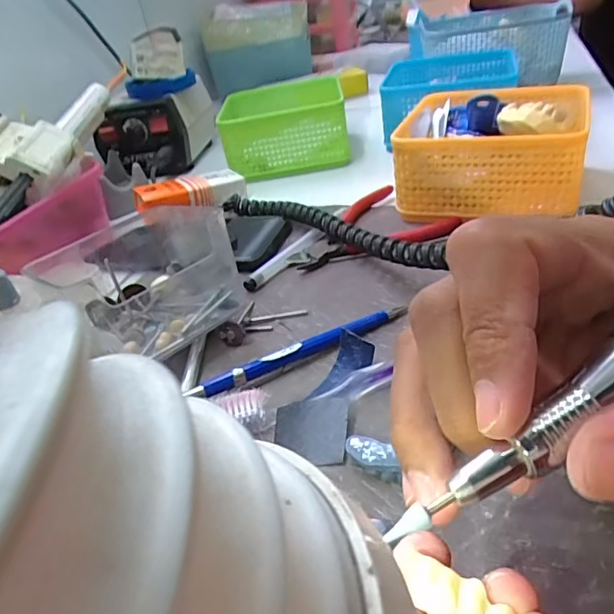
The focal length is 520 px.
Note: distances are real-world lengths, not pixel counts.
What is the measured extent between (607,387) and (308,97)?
559mm

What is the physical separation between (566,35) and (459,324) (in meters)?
0.603

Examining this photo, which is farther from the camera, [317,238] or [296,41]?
[296,41]

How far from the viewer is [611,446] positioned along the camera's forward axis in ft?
0.347

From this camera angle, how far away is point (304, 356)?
0.927 feet

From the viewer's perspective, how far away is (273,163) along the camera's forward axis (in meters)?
0.524

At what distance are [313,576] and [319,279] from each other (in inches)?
12.05

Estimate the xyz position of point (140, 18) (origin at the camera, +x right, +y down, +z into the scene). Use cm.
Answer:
(-22.5, -39.0, 70.0)

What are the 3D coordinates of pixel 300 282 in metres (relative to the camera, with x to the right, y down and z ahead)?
(-0.004, -0.017, 0.356)

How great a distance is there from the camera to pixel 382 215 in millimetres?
414

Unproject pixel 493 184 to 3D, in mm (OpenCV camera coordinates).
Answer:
(130, -85, 361)

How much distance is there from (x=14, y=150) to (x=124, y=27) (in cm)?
42.6

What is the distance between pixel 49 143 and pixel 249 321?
23.8 centimetres

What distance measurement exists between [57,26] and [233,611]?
674mm

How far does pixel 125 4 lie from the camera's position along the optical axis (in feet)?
2.264

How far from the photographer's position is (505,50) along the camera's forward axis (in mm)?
570

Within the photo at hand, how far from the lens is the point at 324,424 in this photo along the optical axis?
0.238 metres

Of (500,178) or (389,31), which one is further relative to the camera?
(389,31)

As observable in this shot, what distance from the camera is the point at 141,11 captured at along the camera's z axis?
692 mm

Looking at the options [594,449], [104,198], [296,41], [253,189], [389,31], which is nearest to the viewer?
[594,449]

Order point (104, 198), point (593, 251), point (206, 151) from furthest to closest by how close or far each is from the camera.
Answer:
point (206, 151), point (104, 198), point (593, 251)

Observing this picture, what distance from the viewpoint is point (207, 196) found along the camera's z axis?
18.70 inches
